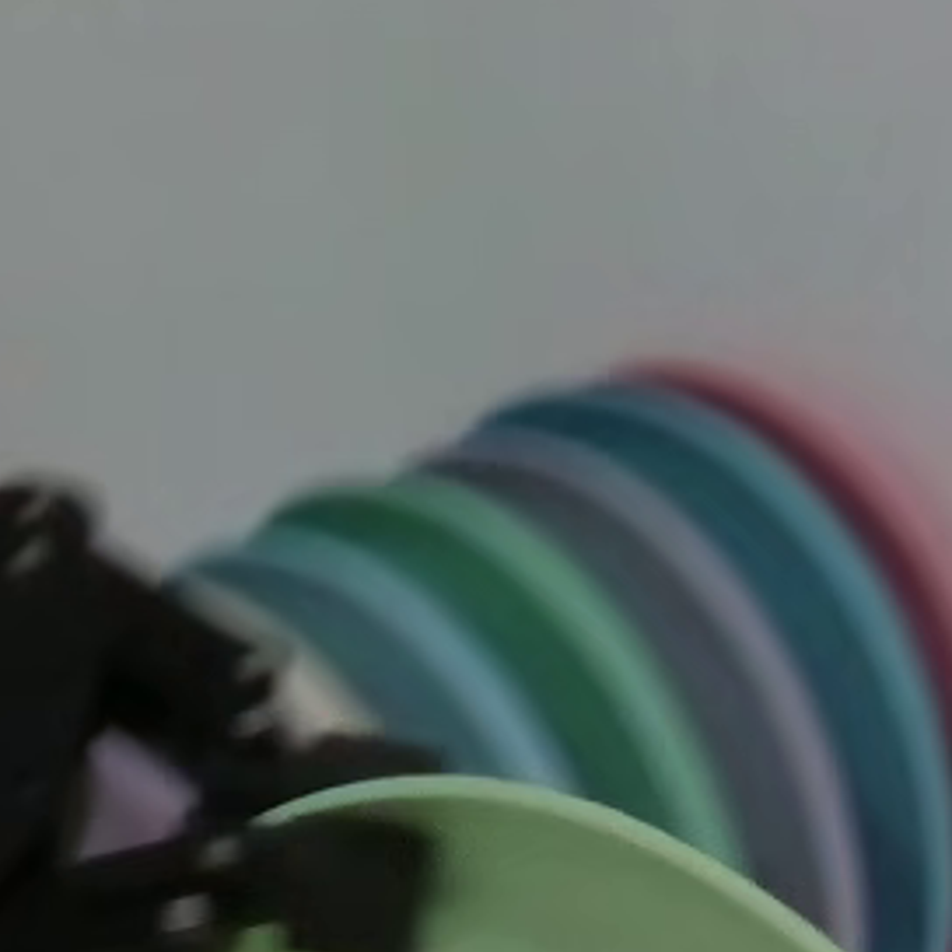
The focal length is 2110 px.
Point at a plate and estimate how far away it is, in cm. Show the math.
Location: (512, 589)
Edge pixels: (362, 490), (722, 801)
Size in the image = sqrt((722 - 362)^2 + (801 - 490)^2) = 476 px
Actual size ≈ 10.4 cm
Depth = focal length * actual size / size in the image = 2110 * 10.4 / 476 = 46.1 cm
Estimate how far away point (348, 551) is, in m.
0.46
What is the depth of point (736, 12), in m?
0.52
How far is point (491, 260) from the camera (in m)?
0.60
